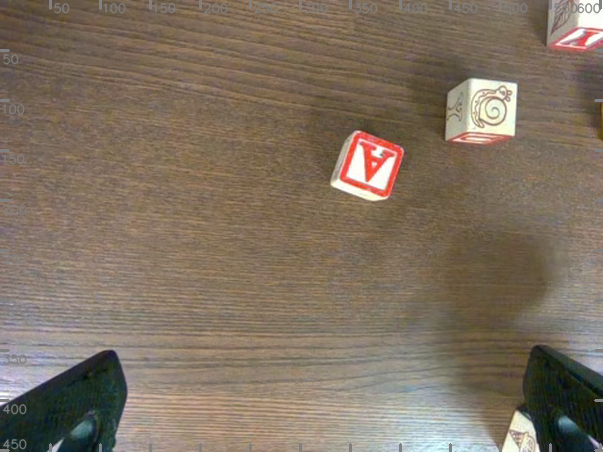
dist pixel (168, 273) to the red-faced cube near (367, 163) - 13.2 cm
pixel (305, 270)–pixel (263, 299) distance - 3.1 cm
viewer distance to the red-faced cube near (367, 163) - 22.2 cm
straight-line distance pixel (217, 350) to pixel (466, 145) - 20.3 cm
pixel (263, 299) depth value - 24.9 cm
